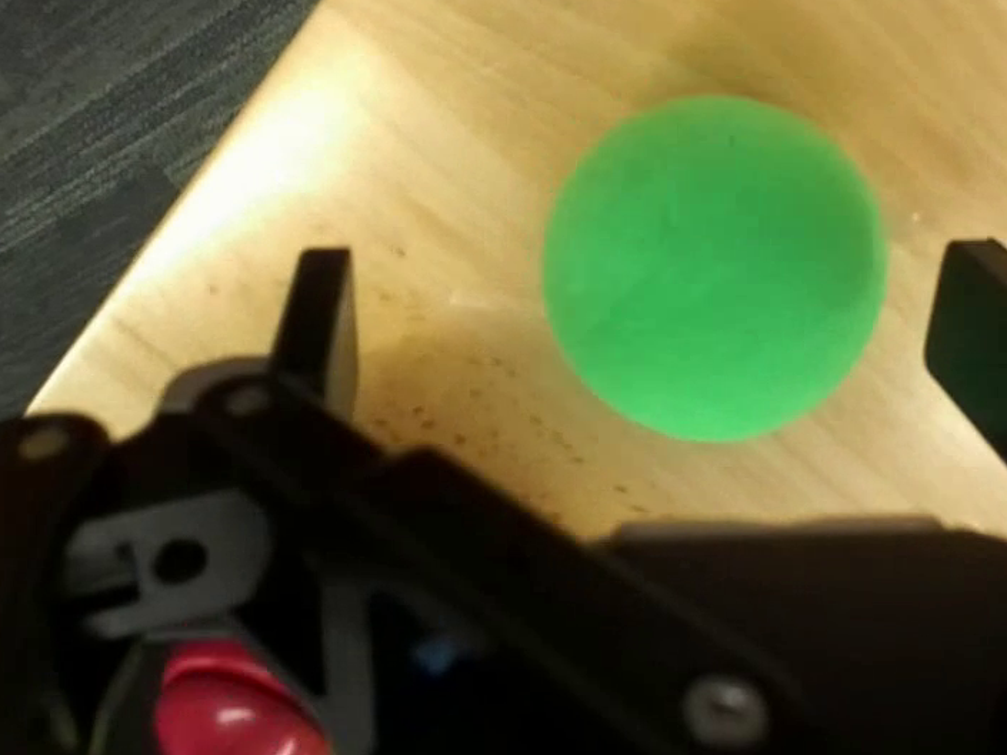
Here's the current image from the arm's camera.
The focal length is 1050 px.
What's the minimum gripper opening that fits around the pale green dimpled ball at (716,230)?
54 mm.
